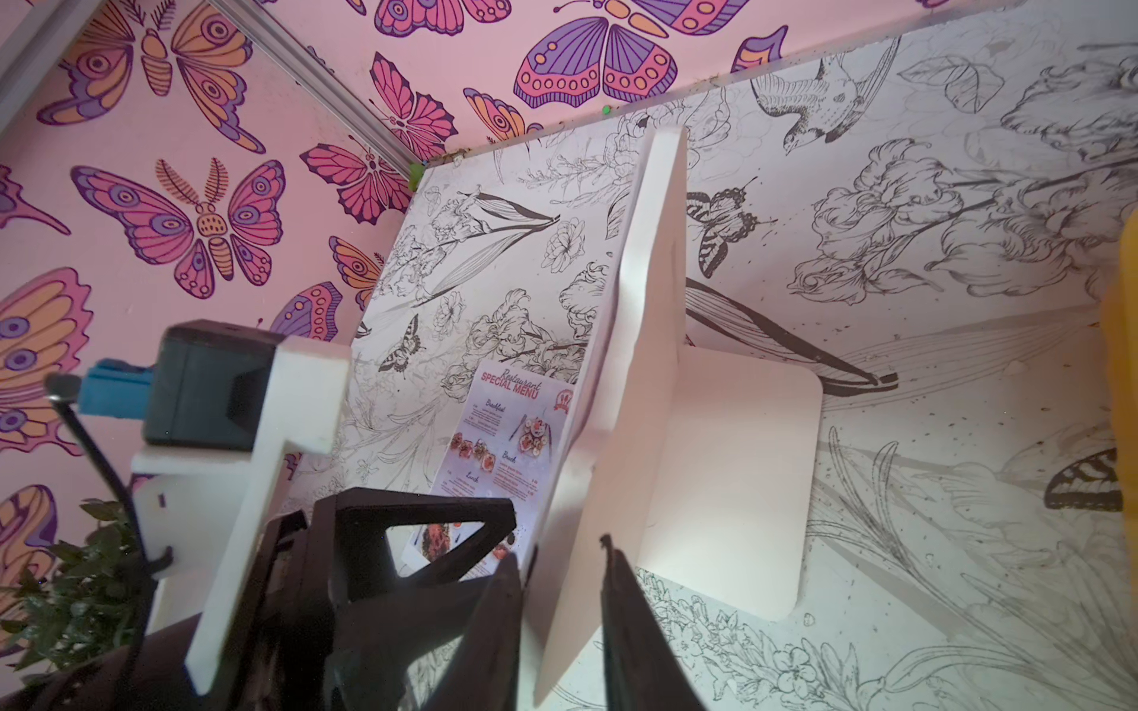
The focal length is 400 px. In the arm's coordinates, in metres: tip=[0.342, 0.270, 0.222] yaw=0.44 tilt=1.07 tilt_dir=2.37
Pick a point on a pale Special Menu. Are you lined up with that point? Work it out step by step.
Pale Special Menu: at (511, 425)
Where the gripper would land if lowered vertically: (563, 576)
Error right in the image ~ -0.186 m
Error up in the image ~ 0.125 m
Image right, in the arm's axes = (cos(yaw), sin(yaw)) = (cos(0.44), sin(0.44)) = (0.905, 0.426)
Image up, in the arm's axes = (-sin(yaw), cos(yaw)) = (-0.426, 0.905)
Move = error right * image right + error up * image up = -0.186 * (0.905, 0.426) + 0.125 * (-0.426, 0.905) = (-0.222, 0.034) m
Target = tip + move = (0.342, 0.270) + (-0.222, 0.034) = (0.120, 0.304) m
Length of the move = sqrt((-0.222)**2 + 0.034**2) = 0.225 m
Lined up (within 0.02 m)? 0.225 >= 0.02, so no
